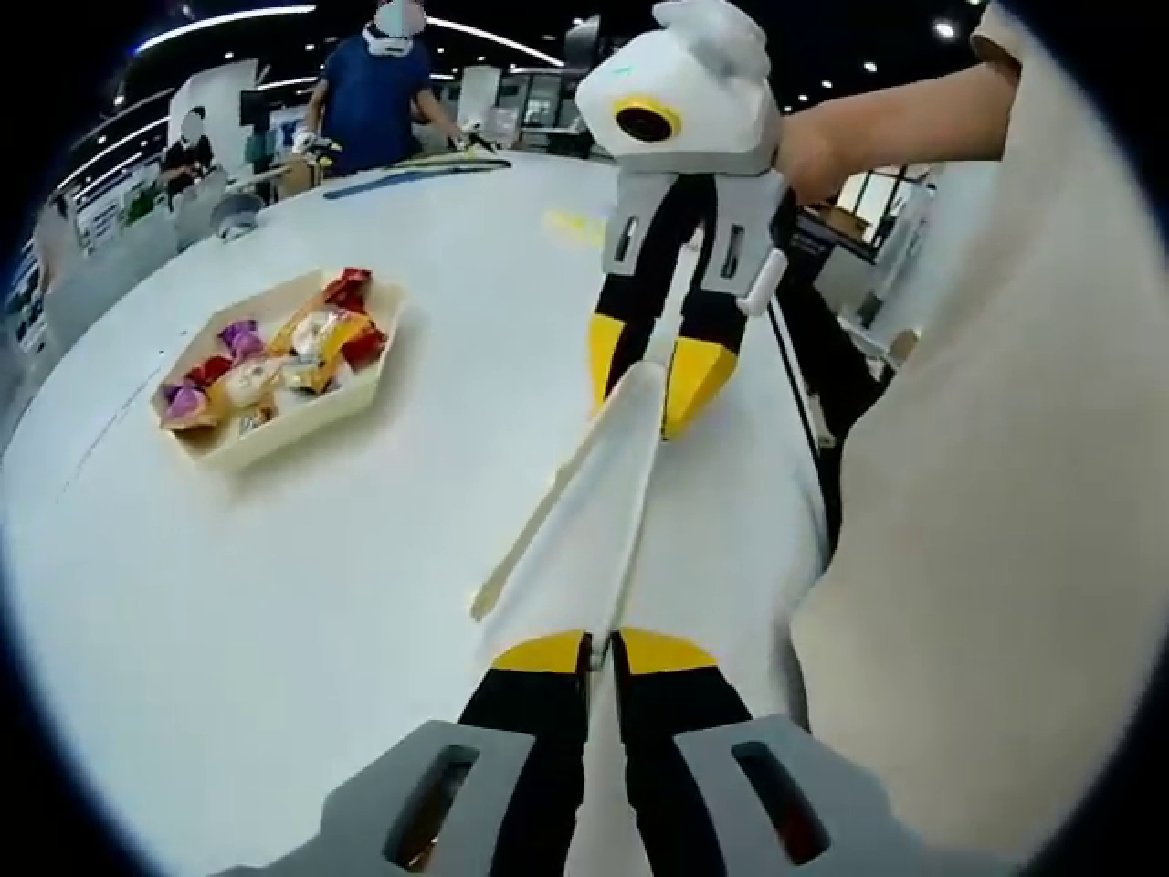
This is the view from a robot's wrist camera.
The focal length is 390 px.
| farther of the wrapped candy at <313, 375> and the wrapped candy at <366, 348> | the wrapped candy at <366, 348> |
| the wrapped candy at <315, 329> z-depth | 0.190 m |
